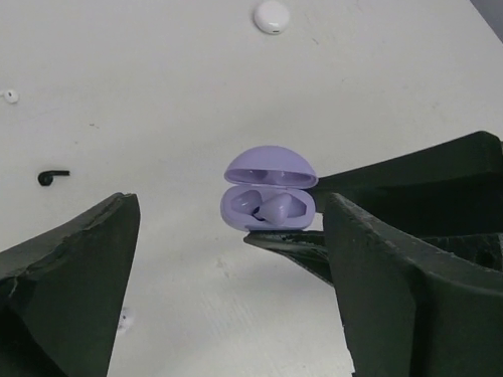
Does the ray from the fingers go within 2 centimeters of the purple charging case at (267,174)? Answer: no
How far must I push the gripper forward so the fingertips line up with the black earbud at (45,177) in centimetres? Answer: 16.8 centimeters
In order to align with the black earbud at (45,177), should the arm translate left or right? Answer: left
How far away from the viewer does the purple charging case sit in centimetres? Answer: 19.9 centimeters
